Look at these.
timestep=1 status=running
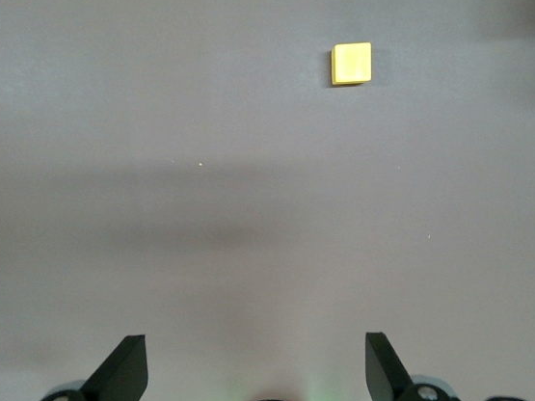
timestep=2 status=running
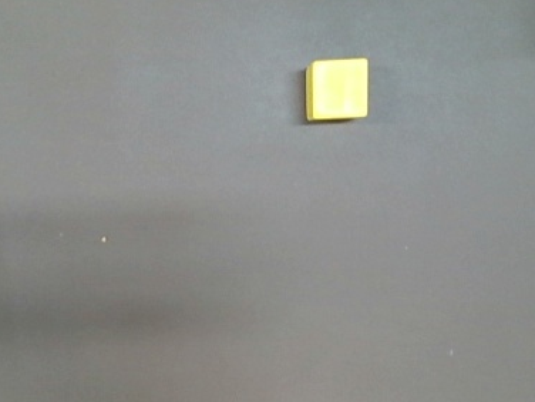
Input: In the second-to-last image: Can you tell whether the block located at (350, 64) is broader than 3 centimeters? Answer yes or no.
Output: Yes
